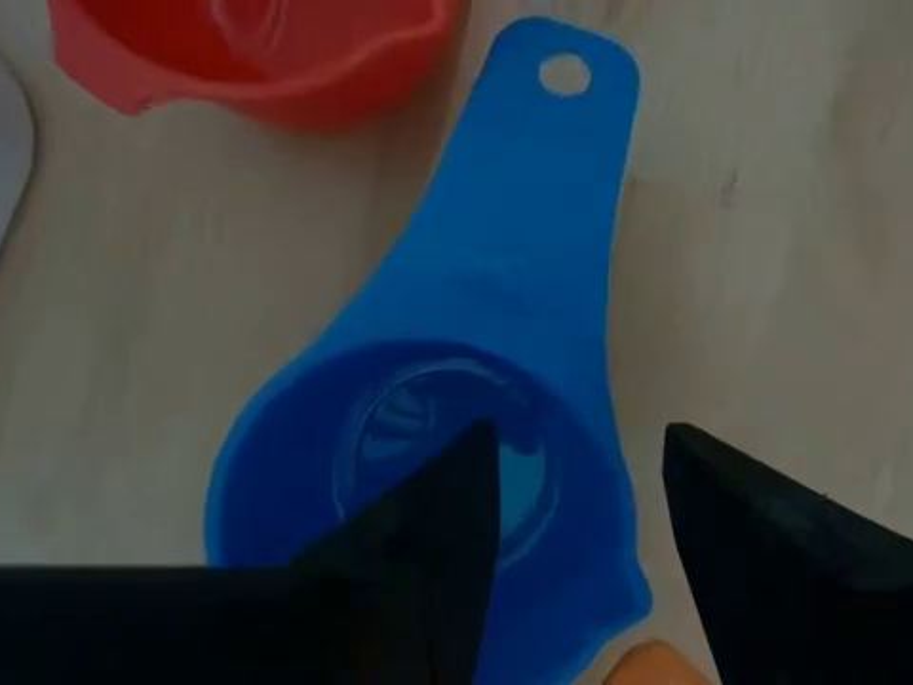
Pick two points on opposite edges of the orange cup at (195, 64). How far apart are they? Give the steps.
Actual size: about 7.1 cm
Opposite edges: (59, 64), (434, 64)
Apparent size = 434 - 59 = 375 px
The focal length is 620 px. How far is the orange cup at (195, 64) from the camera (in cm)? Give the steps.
Depth = focal length * actual size / apparent size = 620 * 7.1 / 375 = 11.7 cm
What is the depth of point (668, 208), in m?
0.151
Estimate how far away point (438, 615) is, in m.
0.062
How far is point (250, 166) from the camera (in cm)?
14.6
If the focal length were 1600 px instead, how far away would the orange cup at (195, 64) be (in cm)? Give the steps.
Depth = focal length * actual size / apparent size = 1600 * 7.1 / 375 = 30.3 cm
